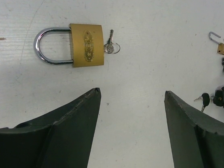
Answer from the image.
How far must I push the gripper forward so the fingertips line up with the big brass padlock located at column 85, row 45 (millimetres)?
123
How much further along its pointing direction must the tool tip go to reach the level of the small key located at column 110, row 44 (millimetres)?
155
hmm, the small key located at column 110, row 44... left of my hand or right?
left
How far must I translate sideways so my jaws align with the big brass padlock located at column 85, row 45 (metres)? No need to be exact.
0.08 to the left
